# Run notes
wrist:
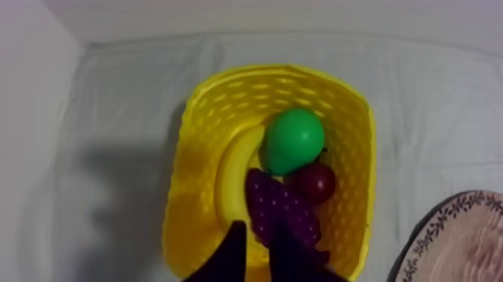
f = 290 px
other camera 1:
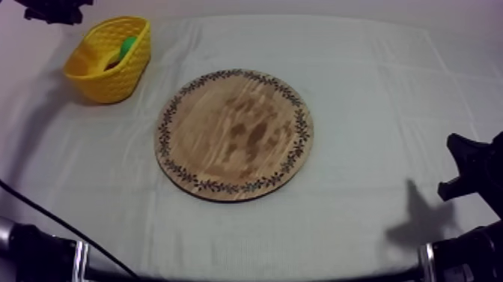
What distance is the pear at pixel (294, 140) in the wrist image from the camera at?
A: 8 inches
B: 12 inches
B
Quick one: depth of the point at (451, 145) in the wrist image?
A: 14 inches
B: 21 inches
A
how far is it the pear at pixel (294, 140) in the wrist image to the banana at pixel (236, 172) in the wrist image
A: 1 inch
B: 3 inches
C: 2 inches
B
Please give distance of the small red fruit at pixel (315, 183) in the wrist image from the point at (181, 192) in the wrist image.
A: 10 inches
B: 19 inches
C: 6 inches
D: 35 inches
C
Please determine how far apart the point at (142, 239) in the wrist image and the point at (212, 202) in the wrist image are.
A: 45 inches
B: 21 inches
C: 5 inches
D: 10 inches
C
